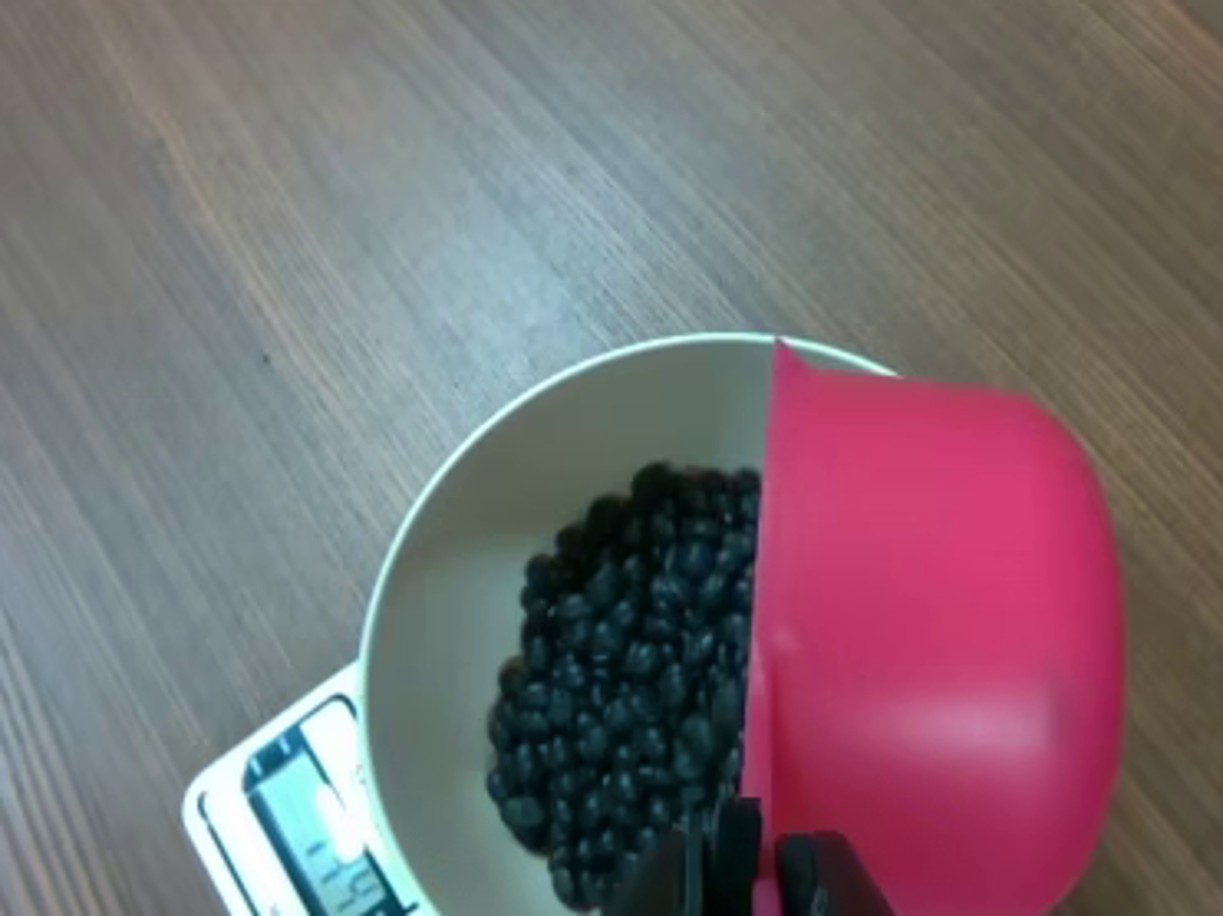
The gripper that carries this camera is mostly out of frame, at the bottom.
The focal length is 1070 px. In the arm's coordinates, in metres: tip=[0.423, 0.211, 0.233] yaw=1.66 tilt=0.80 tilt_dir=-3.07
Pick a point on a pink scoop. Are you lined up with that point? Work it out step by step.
Pink scoop: at (901, 762)
Where the gripper would land, going straight down: (751, 884)
Gap right in the image: about 0.018 m
Gap up in the image: about 0.014 m
Image right, in the arm's axes = (cos(yaw), sin(yaw)) = (cos(1.66), sin(1.66)) = (-0.089, 0.996)
Image up, in the arm's axes = (-sin(yaw), cos(yaw)) = (-0.996, -0.089)
Move = gap right * image right + gap up * image up = 0.018 * (-0.089, 0.996) + 0.014 * (-0.996, -0.089) = (-0.016, 0.017) m
New position = tip + move = (0.423, 0.211) + (-0.016, 0.017) = (0.407, 0.228) m
Length of the move = sqrt((-0.016)^2 + 0.017^2) = 0.023 m
Lined up (within 0.02 m)? 0.023 >= 0.02, so no
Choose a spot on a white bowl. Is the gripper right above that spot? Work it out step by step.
White bowl: at (657, 400)
Where the gripper would land, going straight down: (751, 884)
Gap right in the image: about -0.024 m
Gap up in the image: about 0.126 m
Image right, in the arm's axes = (cos(yaw), sin(yaw)) = (cos(1.66), sin(1.66)) = (-0.089, 0.996)
Image up, in the arm's axes = (-sin(yaw), cos(yaw)) = (-0.996, -0.089)
Move = gap right * image right + gap up * image up = -0.024 * (-0.089, 0.996) + 0.126 * (-0.996, -0.089) = (-0.123, -0.035) m
New position = tip + move = (0.423, 0.211) + (-0.123, -0.035) = (0.300, 0.176) m
Length of the move = sqrt((-0.123)^2 + (-0.035)^2) = 0.128 m
Lined up (within 0.02 m)? 0.128 >= 0.02, so no
